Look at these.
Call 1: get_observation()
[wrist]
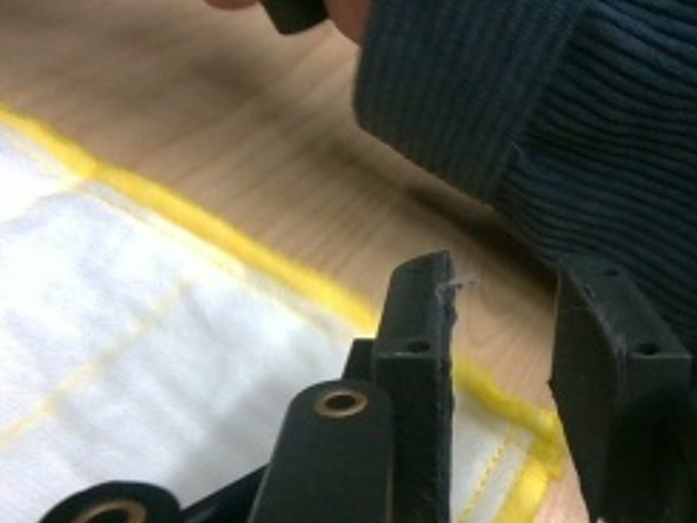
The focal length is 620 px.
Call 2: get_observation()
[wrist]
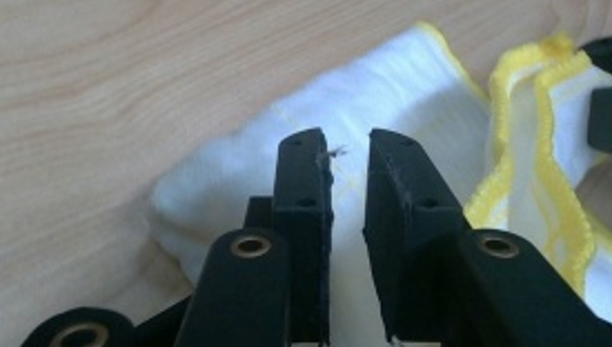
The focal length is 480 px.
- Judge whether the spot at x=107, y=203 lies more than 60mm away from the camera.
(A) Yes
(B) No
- A
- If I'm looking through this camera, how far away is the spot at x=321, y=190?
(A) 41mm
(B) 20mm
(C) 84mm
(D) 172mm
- C
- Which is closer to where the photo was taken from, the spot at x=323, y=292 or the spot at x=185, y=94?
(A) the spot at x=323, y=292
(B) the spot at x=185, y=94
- A
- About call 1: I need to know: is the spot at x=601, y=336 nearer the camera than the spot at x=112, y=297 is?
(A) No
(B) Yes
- B
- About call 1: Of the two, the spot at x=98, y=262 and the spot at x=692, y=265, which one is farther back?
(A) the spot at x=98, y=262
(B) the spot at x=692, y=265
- A
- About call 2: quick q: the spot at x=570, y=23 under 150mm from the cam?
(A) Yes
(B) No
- B
